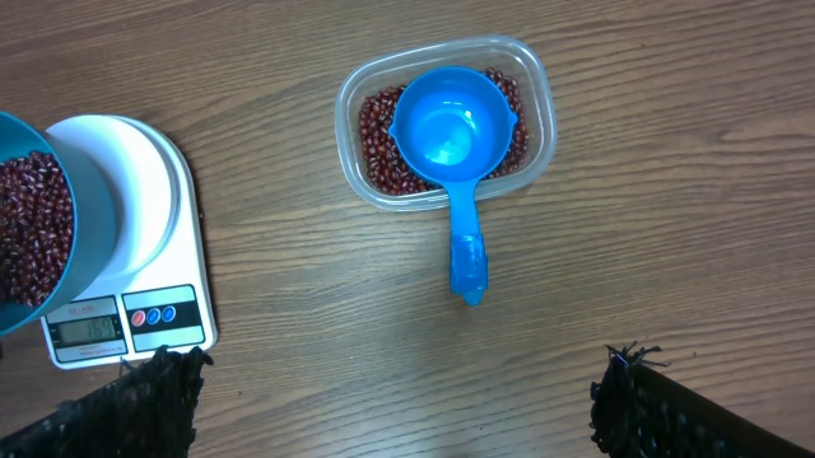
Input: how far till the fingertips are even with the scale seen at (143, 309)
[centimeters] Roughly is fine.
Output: approximately 23 cm
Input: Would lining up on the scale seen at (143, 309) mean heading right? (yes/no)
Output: no
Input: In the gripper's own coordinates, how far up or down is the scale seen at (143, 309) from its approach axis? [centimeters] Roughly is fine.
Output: down: 15 cm
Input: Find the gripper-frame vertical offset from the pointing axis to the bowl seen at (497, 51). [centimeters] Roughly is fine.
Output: up: 6 cm
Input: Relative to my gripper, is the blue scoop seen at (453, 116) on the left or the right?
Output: right
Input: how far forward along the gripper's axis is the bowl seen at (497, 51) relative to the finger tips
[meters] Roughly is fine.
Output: approximately 0.26 m
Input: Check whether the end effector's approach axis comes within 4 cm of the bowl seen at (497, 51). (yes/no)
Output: no
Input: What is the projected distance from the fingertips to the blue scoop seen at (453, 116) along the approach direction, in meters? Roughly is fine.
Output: approximately 0.27 m
